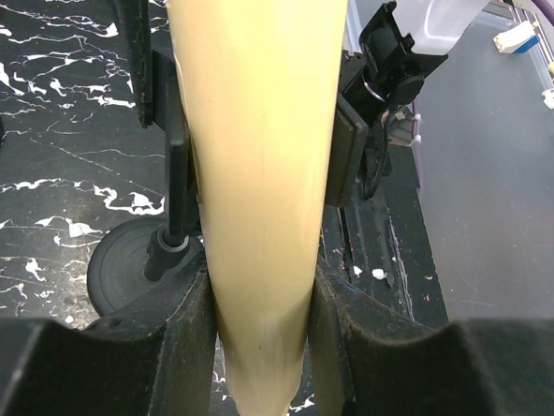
(1) what's the real distance the point at <532, 205> to the yellow microphone seen at <265, 171>
I need it in cm.
Solution: roughly 64.8 cm
(2) Range to the yellow microphone seen at <265, 171> in cm?
Solution: roughly 7.9 cm
(3) Ranking the point at <79, 197> and the point at <284, 385> by distance from the camera, which comes out farther?
Solution: the point at <79, 197>
(4) Seen from the camera, which is farther off, the point at <146, 37> or the point at <332, 25>?
Solution: the point at <146, 37>
(5) What's the range from the camera to the point at <532, 205> in cm?
Solution: roughly 58.3 cm
